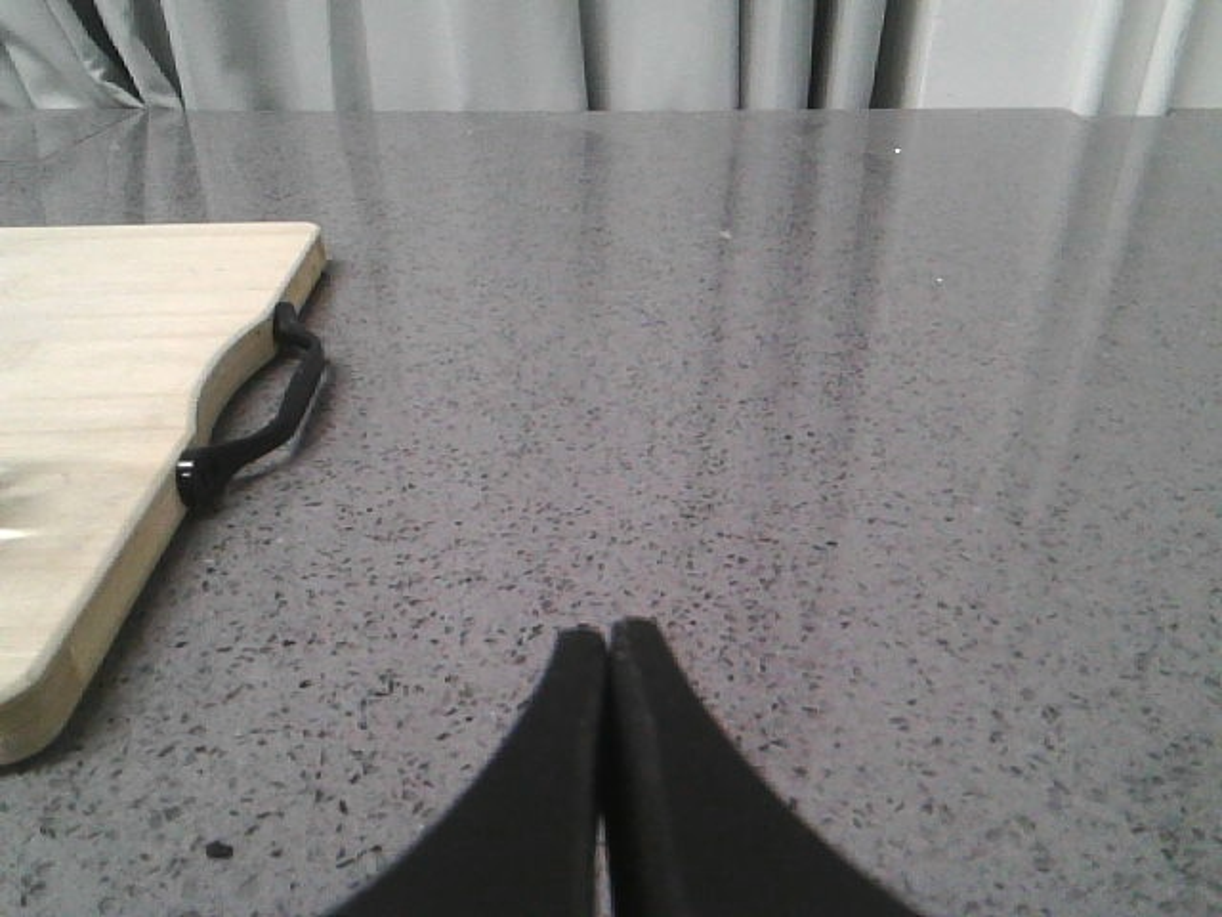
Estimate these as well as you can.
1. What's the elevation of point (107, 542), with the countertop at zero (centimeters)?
About 1.9cm.
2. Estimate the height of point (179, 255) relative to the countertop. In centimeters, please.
About 1.8cm.
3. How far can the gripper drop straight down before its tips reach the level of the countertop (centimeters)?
About 6.0cm.
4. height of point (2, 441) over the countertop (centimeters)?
About 1.8cm.
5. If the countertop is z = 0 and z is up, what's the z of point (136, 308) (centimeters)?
About 1.8cm.
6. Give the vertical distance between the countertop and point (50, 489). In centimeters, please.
About 1.9cm.
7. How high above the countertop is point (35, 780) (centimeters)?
About 0.0cm.
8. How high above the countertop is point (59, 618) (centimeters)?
About 1.9cm.
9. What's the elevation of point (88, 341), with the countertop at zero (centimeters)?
About 1.8cm.
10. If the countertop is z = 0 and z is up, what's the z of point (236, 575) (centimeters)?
About 0.0cm.
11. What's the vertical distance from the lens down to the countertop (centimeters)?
About 14.8cm.
